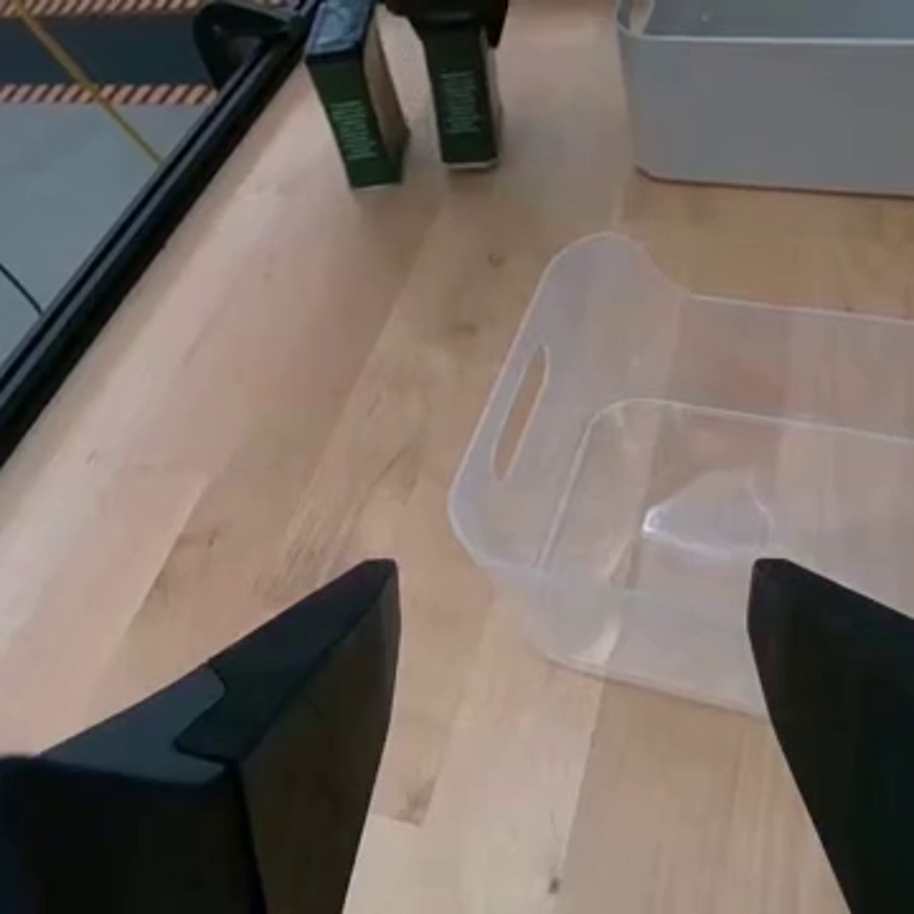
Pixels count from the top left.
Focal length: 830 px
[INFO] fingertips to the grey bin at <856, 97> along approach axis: 0.296 meters
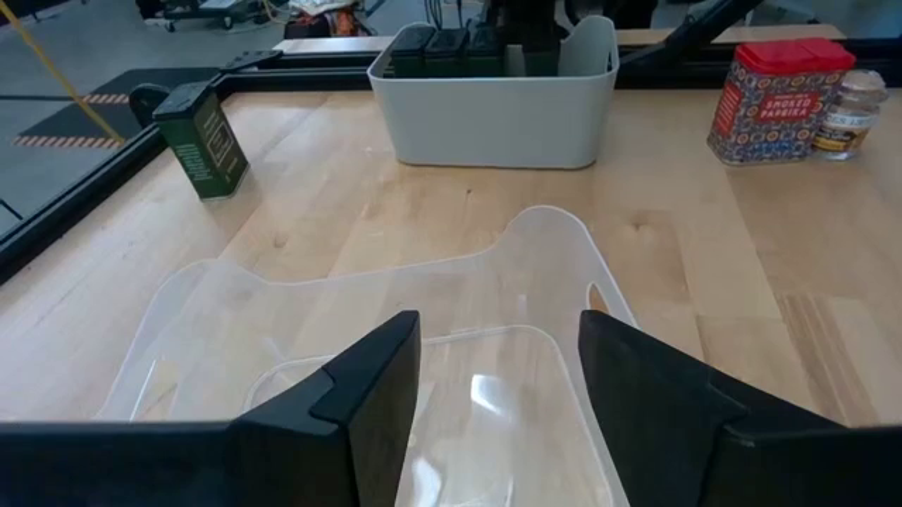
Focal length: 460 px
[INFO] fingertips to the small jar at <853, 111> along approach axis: 0.253 meters
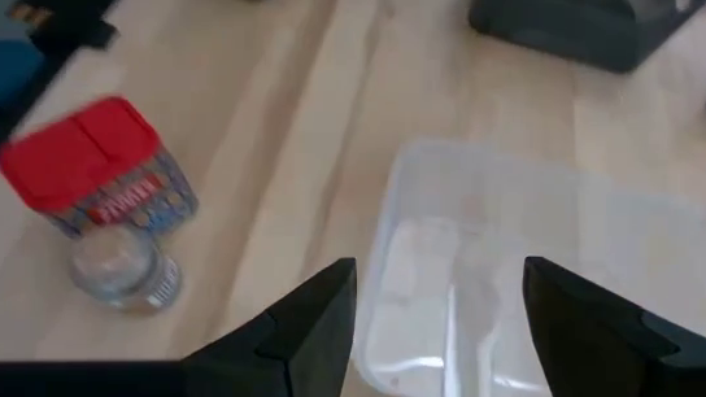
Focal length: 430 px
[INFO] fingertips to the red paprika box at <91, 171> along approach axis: 0.103 meters
